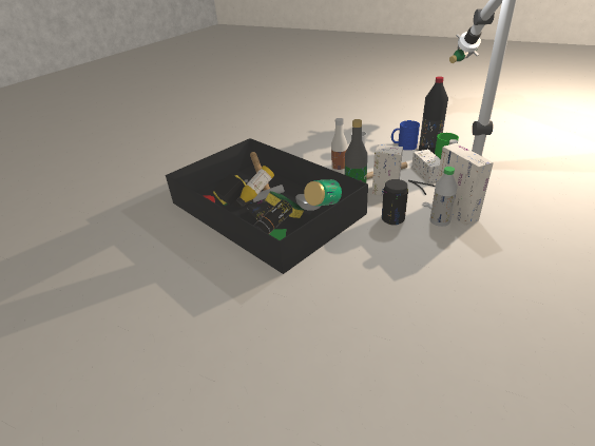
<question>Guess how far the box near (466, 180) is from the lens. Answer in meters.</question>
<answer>The camera is 1.25 metres from the box near (466, 180).</answer>
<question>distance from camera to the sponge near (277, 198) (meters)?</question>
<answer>Looks like 1.33 metres.</answer>
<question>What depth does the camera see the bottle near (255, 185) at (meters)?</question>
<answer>Roughly 1.33 metres.</answer>
